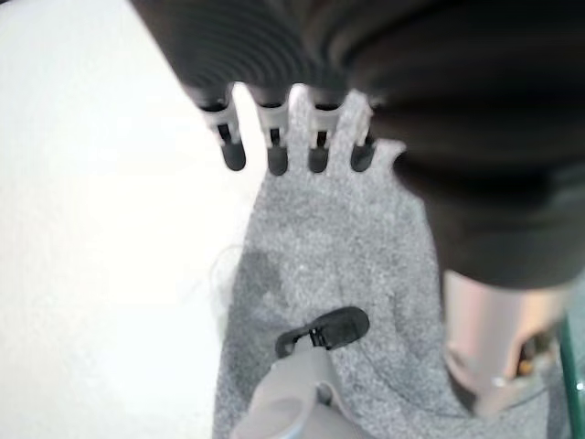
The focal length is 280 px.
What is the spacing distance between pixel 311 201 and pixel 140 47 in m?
0.57

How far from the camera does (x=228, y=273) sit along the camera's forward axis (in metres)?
0.61

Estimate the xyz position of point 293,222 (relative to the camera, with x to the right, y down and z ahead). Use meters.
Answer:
(-0.013, -0.024, 0.628)

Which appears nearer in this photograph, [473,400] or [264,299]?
[473,400]

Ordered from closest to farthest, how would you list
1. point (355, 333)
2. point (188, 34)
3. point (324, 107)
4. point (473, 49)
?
point (473, 49) → point (188, 34) → point (324, 107) → point (355, 333)

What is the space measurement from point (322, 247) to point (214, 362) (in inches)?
12.85

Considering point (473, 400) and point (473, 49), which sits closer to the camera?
point (473, 49)

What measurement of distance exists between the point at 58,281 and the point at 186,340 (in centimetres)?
30.2

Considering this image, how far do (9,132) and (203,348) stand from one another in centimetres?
67.0

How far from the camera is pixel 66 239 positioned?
61.2 centimetres

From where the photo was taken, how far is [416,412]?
22.15 inches

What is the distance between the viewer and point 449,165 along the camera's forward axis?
0.162ft

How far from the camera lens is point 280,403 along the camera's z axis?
0.832 feet

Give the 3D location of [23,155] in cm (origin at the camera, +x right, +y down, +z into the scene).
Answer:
(-62.8, -17.6, 63.9)

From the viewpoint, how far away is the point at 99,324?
585mm

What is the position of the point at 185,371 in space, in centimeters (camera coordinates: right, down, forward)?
(-23.3, 28.2, 57.5)

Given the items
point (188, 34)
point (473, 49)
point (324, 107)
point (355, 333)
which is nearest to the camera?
point (473, 49)

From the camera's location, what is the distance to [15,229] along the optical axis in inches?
24.01

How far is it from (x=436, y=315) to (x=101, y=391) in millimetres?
701

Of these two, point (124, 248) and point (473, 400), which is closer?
point (473, 400)

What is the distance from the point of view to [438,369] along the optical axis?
0.58 m

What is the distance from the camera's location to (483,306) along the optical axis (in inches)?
2.50

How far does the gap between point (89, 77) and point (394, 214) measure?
0.79 m
